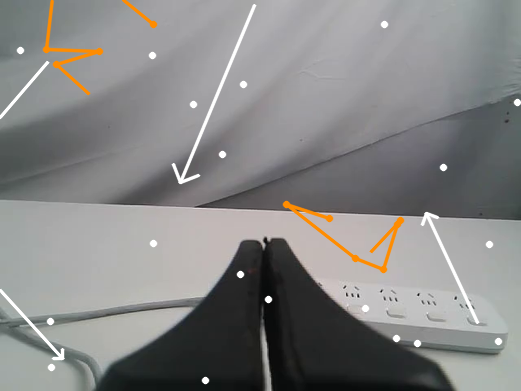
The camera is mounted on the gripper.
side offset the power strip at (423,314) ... Right: 17.1 cm
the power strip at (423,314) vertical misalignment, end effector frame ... Down: 21.2 cm
